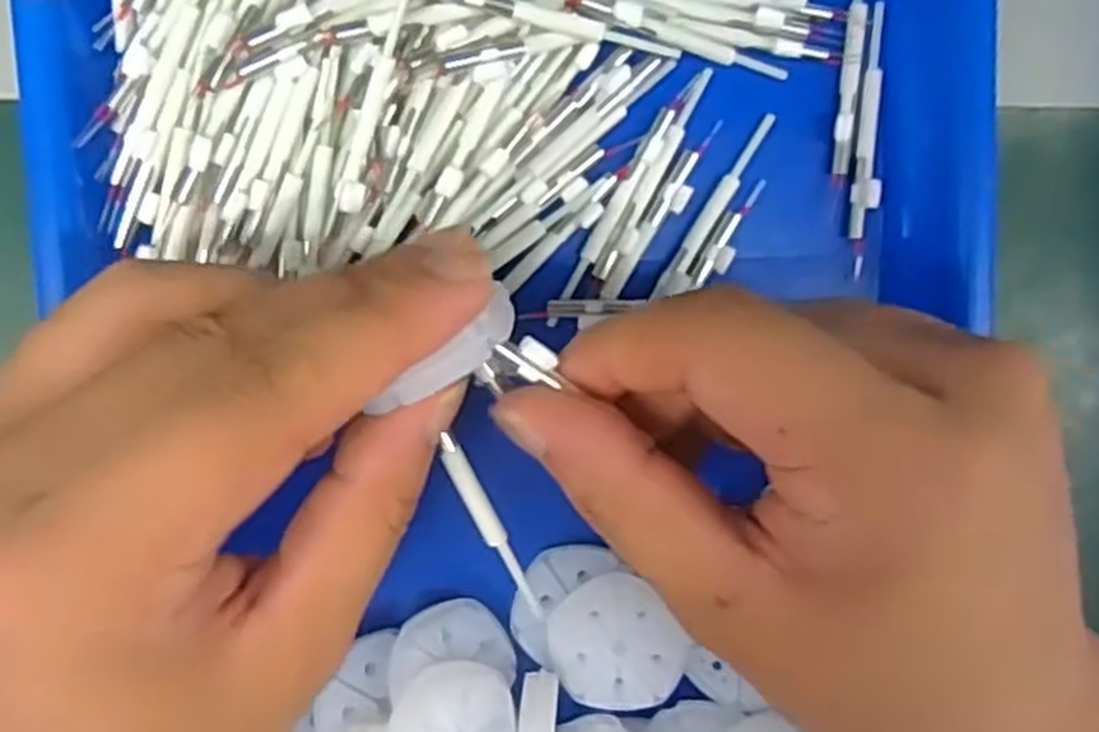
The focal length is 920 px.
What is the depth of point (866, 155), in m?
0.26
